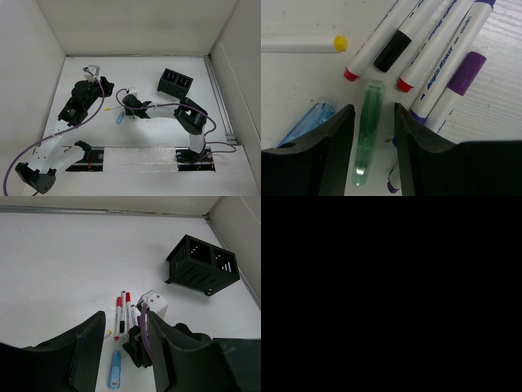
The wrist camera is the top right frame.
Work out how far the green pen at (368, 145) is from the camera's viewpoint. (Unit: millimeters) Digits only.
153

In this image, is the green pen at (368, 145) narrower than 30 mm? Reply YES or NO.
YES

Give me a length estimate for the green pen at (368, 145). (Unit: millimeters) Digits only.
90

